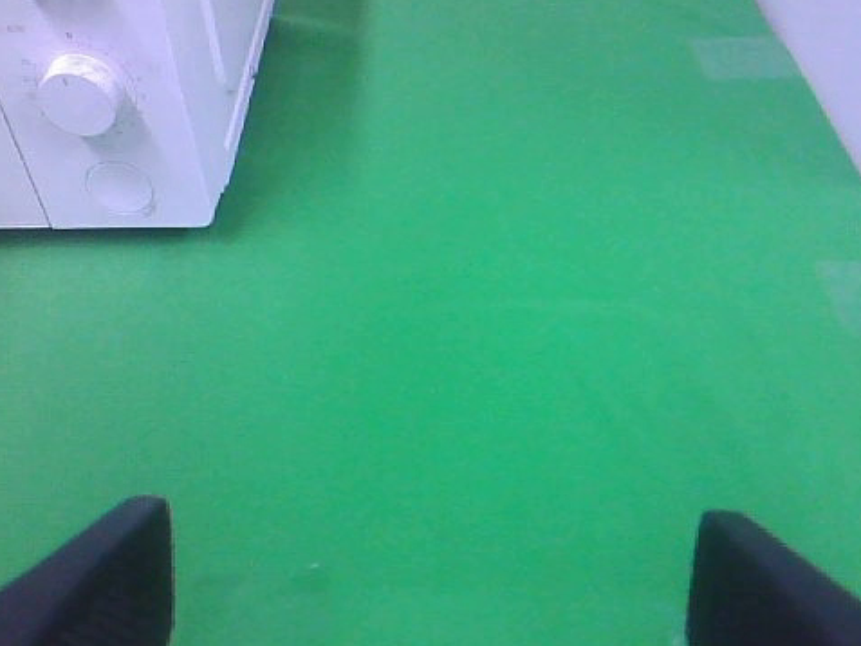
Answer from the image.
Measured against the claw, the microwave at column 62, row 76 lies left.
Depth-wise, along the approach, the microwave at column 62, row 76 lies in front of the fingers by 341 mm.
